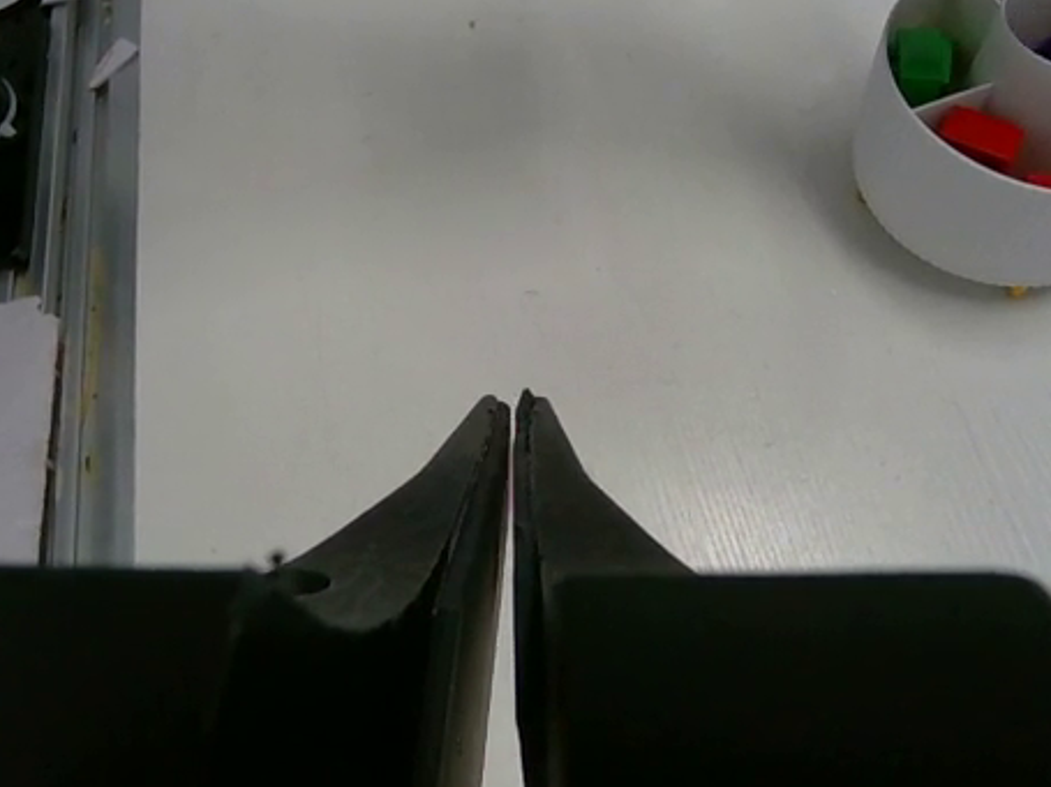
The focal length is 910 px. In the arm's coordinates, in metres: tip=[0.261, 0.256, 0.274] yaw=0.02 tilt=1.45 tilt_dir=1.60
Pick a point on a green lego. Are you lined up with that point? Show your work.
Green lego: pixel (925, 51)
Where the gripper would land if lowered vertically: (554, 694)
Offset right in the picture ≈ 0.169 m
Offset up in the picture ≈ 0.256 m
Picture right, in the arm's axes = (cos(yaw), sin(yaw)) = (cos(0.02), sin(0.02)) = (1.000, 0.020)
Picture up, in the arm's axes = (-sin(yaw), cos(yaw)) = (-0.020, 1.000)
Move = offset right × picture right + offset up × picture up = 0.169 × (1.000, 0.020) + 0.256 × (-0.020, 1.000) = (0.164, 0.259) m
Target = tip + move = (0.261, 0.256) + (0.164, 0.259) = (0.425, 0.515) m
Length of the move = √(0.164² + 0.259²) = 0.307 m
Lined up (within 0.02 m)? 0.307 ≥ 0.02, so no
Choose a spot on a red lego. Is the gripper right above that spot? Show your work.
Red lego: pixel (992, 141)
Where the gripper would land if lowered vertically: (554, 694)
Offset right in the picture ≈ 0.187 m
Offset up in the picture ≈ 0.202 m
Picture right, in the arm's axes = (cos(yaw), sin(yaw)) = (cos(0.02), sin(0.02)) = (1.000, 0.020)
Picture up, in the arm's axes = (-sin(yaw), cos(yaw)) = (-0.020, 1.000)
Move = offset right × picture right + offset up × picture up = 0.187 × (1.000, 0.020) + 0.202 × (-0.020, 1.000) = (0.183, 0.206) m
Target = tip + move = (0.261, 0.256) + (0.183, 0.206) = (0.444, 0.462) m
Length of the move = √(0.183² + 0.206²) = 0.276 m
Lined up (within 0.02 m)? 0.276 ≥ 0.02, so no
